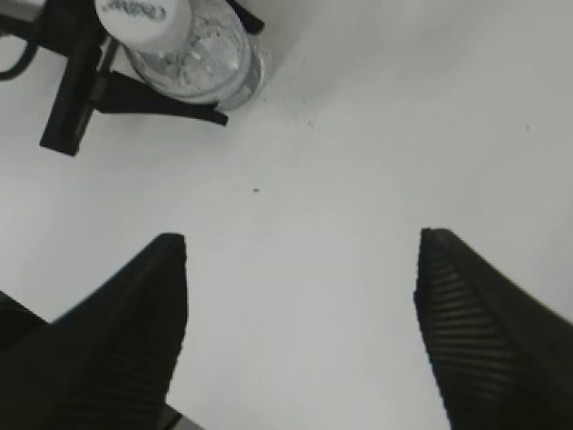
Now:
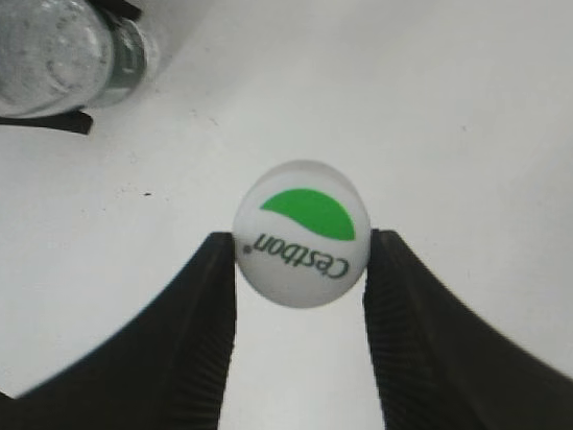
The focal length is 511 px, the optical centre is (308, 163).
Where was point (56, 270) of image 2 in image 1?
hidden
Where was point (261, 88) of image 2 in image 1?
[350, 94]
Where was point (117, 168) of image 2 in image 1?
[228, 165]
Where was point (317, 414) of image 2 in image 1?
[404, 394]
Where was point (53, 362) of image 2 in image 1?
hidden
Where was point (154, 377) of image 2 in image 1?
on the gripper
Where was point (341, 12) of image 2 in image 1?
[417, 30]
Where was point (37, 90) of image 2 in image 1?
[203, 77]
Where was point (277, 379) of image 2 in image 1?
[365, 358]
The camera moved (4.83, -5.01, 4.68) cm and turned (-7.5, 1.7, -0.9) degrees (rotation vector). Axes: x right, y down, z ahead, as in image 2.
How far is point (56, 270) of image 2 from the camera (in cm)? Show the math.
Same point in image 1: hidden, so can't triangulate
Depth: about 31.9 cm
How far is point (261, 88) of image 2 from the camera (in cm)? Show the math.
Same point in image 1: (350, 94)
Lens distortion: small
Without the rotation = (350, 94) rotated by (7.5, -1.7, 0.9) degrees = (337, 25)
Disparity in x = 337 - 261 = 76 px
Pixels from centre = 337 - 308 = 29 px
Depth = (focal length * move right - pixels from centre * move ahead) / disparity = (511 * 4.83 - 29 * 4.68) / 76 = (2468.13 - 135.72) / 76 = 2332.41 / 76 = 30.7 cm
